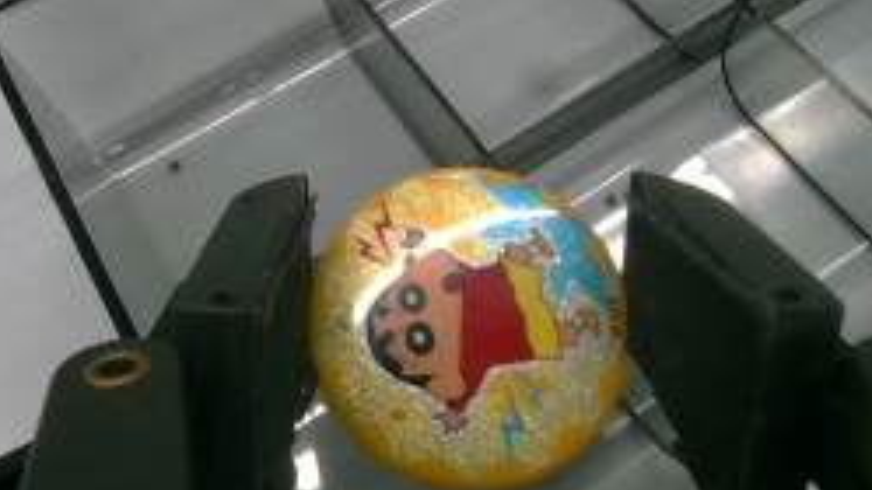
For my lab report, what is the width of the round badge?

Approx. 3.6 cm

